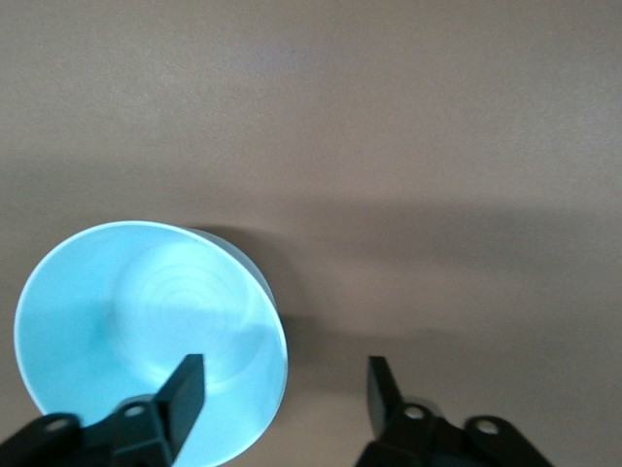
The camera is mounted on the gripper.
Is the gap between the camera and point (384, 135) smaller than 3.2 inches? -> No
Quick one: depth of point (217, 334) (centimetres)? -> About 19.8 centimetres from the camera.
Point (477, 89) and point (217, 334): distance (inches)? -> The distance is about 6.9 inches.
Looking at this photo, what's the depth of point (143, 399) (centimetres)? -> 12.5 centimetres.
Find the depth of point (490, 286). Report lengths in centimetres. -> Its depth is about 19.1 centimetres.
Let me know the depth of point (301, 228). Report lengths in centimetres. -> 18.9 centimetres from the camera.
